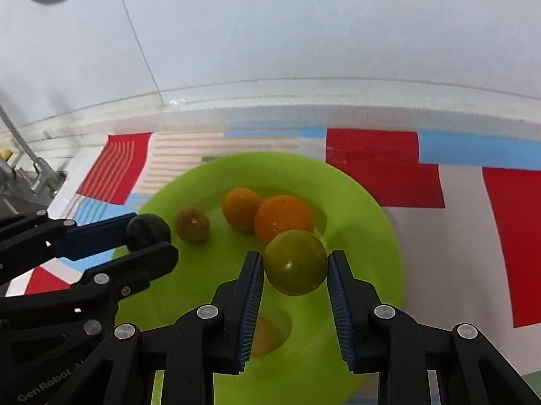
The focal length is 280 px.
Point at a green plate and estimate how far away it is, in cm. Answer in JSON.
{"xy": [286, 389], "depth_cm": 12.6}
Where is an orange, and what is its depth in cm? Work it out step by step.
Position in the image: (279, 214)
Edges: (254, 223), (310, 210)
Apparent size = √((310 - 254)² + (223 - 210)²) = 57 px
Real size ≈ 3.8 cm
Distance from the camera = focal length · real size / apparent size = 280 · 3.8 / 57 = 18.7 cm
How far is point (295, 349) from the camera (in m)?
0.148
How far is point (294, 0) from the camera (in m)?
0.189
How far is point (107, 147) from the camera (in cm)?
30.6
